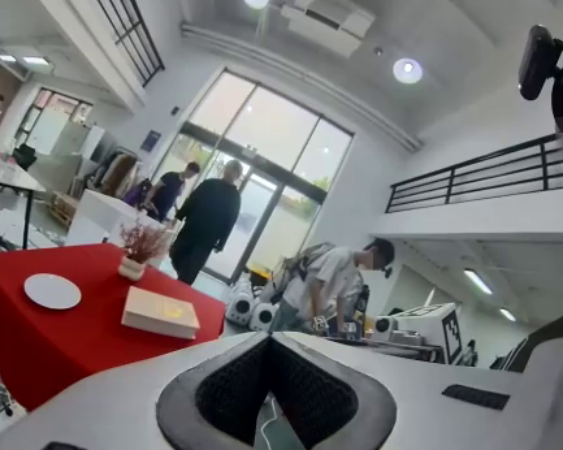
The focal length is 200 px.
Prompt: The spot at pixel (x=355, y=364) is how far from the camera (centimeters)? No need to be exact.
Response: Maybe 7 centimeters.

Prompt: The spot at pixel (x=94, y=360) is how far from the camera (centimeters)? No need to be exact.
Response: Maybe 24 centimeters.

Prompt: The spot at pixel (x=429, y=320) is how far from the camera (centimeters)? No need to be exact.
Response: Maybe 17 centimeters.

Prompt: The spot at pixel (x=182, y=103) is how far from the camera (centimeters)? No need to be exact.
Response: Maybe 367 centimeters.

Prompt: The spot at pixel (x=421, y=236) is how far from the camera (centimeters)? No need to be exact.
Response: Maybe 311 centimeters.

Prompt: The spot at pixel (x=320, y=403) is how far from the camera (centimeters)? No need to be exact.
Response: Maybe 6 centimeters.

